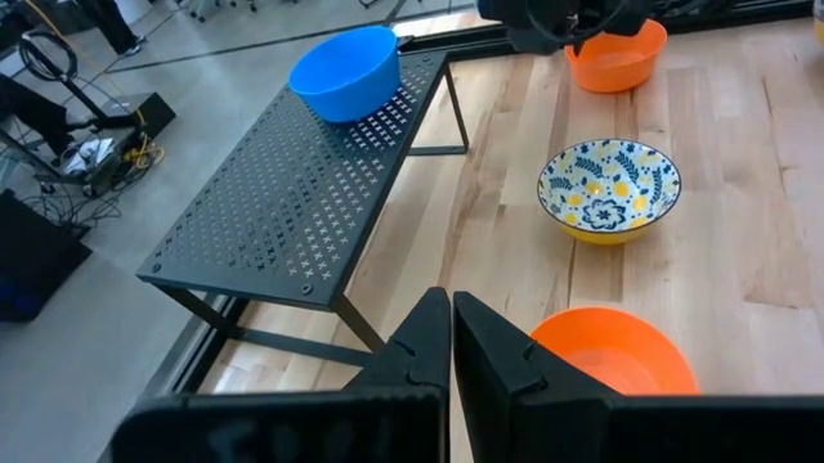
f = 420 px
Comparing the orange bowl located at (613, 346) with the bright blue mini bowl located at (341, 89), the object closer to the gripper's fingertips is the orange bowl.
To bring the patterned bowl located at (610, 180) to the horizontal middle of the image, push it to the left.
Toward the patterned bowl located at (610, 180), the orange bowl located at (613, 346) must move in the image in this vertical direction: up.
